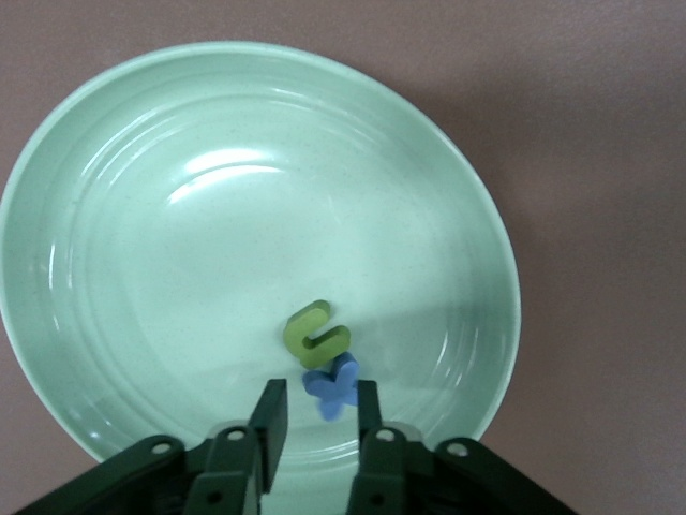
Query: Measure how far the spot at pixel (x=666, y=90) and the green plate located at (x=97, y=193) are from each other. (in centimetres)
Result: Somewhere around 21.5 centimetres.
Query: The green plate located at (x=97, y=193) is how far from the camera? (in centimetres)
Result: Close to 16.6 centimetres.
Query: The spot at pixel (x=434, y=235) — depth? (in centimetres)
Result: Estimated at 16.0 centimetres.
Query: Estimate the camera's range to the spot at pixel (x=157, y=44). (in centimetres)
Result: The spot at pixel (x=157, y=44) sits about 15.3 centimetres away.
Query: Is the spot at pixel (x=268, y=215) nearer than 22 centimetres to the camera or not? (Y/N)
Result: Y
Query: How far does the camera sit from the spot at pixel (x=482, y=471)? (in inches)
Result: Roughly 4.0 inches from the viewpoint.
